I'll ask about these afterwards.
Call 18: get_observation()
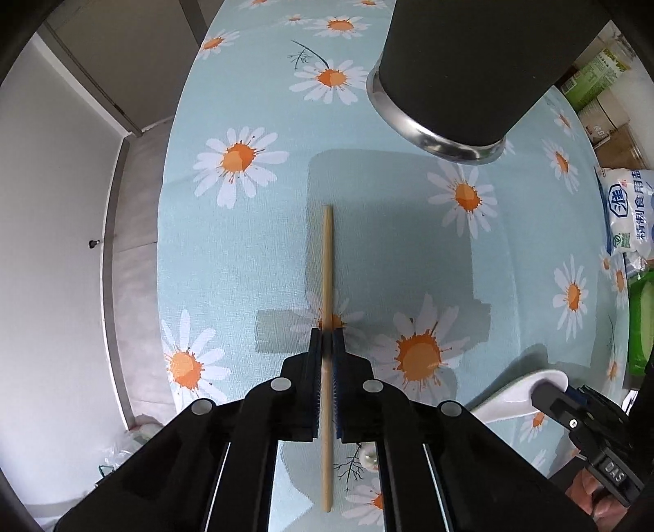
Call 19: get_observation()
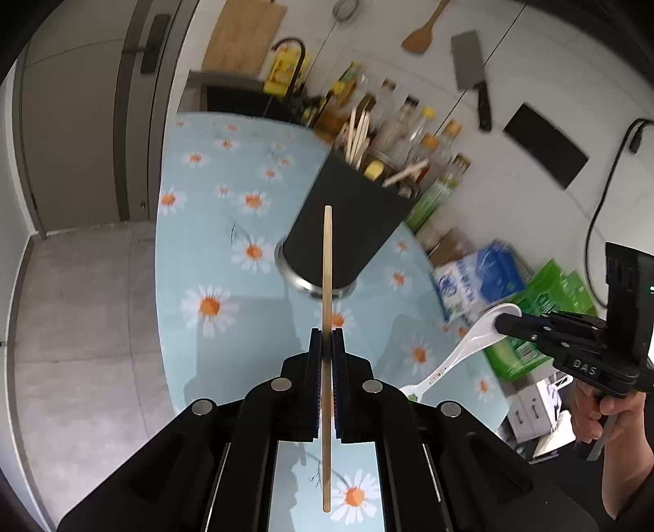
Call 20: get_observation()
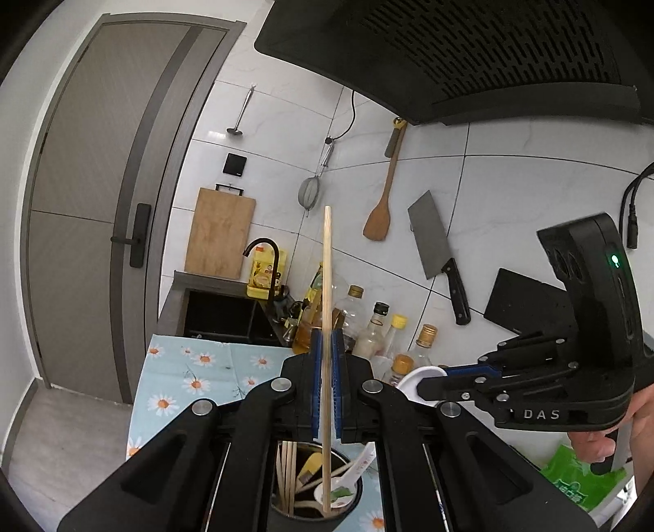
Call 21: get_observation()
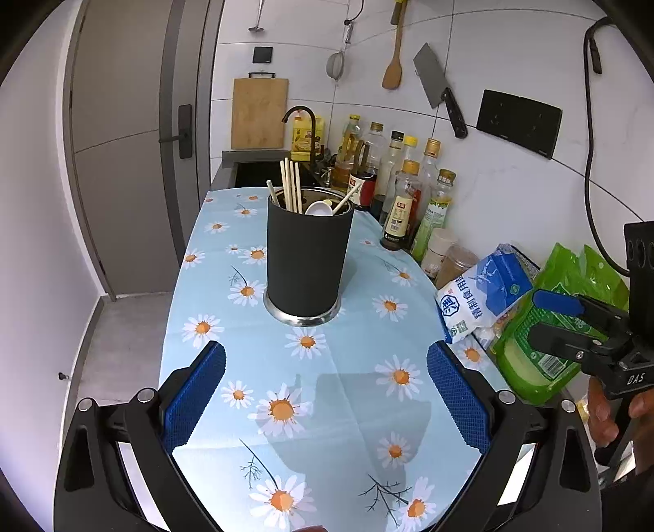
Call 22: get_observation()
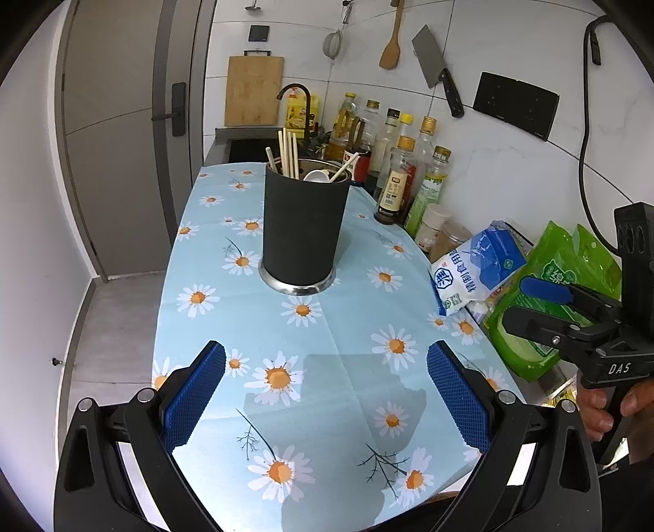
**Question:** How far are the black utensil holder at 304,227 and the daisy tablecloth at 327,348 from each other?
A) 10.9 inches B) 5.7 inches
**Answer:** B

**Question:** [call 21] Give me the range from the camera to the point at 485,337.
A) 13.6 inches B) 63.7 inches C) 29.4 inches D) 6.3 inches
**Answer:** A

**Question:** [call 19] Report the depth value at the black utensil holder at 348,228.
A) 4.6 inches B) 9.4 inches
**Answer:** B

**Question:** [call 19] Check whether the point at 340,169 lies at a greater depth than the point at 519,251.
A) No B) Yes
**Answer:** A

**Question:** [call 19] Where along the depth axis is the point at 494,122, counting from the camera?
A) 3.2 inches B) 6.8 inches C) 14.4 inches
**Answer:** C

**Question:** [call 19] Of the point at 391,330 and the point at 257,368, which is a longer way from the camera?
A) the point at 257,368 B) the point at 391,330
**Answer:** B

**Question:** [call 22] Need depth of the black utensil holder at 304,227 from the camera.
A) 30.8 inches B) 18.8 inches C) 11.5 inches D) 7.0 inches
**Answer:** C

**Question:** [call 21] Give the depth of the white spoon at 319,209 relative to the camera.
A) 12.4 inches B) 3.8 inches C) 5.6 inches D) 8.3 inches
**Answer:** A

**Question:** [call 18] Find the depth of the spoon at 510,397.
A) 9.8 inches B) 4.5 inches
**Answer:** B

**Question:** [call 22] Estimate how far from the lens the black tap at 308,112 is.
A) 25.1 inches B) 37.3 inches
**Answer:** B

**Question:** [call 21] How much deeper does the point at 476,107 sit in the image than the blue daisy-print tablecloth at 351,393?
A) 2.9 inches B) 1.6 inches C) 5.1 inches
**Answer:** A

